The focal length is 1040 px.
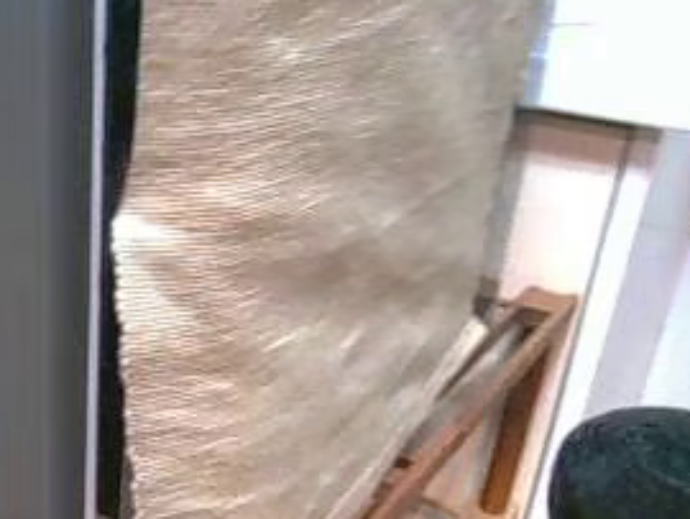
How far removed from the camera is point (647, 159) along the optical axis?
74.2 cm

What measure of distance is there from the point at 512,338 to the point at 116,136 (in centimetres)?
46.9

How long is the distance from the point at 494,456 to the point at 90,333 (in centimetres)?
56.9

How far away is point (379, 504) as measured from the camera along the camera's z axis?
1.697ft

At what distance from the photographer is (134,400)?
307mm

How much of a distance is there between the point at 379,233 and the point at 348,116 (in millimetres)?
61

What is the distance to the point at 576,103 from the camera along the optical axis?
0.71 metres

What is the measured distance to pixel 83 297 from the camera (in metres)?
0.30

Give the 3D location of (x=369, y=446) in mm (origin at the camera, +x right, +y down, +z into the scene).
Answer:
(10, 79, 440)

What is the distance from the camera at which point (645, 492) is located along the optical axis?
90mm

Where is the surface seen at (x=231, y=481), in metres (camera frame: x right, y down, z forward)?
(-0.038, 0.075, 0.344)

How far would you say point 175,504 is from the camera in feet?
1.07

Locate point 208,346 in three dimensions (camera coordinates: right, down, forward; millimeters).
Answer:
(-43, 27, 320)

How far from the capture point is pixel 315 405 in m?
0.38

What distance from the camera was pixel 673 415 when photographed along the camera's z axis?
0.10 metres

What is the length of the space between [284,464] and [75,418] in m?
0.09

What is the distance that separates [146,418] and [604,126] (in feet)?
1.63
